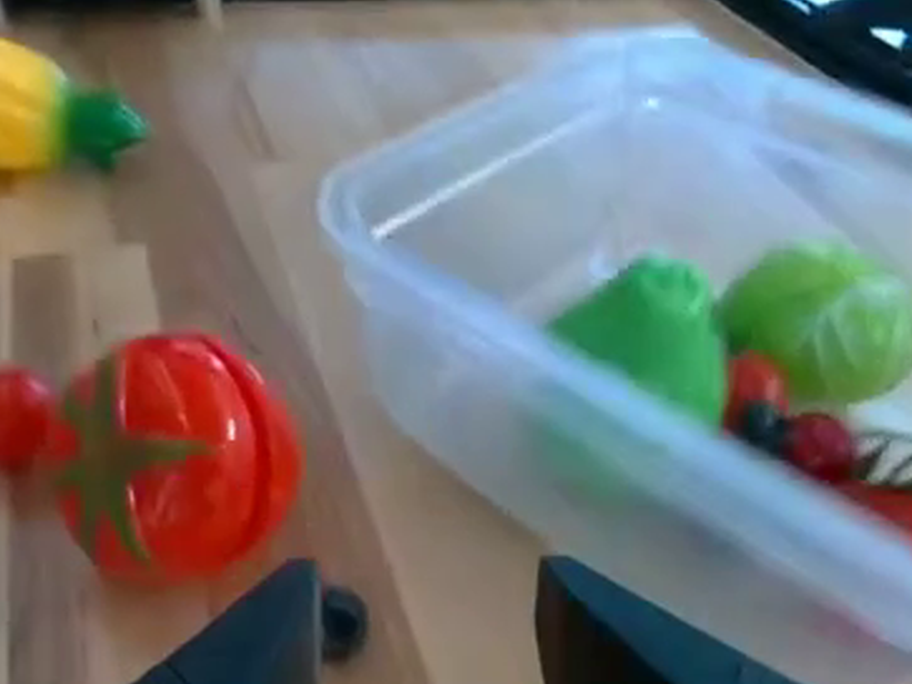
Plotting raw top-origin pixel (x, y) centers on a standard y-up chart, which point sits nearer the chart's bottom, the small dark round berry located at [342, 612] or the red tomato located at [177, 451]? The red tomato.
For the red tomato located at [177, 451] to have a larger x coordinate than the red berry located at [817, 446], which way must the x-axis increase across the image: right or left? Left.
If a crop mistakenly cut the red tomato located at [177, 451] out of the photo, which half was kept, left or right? Right.
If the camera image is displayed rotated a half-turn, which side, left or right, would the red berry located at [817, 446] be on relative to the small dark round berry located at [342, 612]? Left.
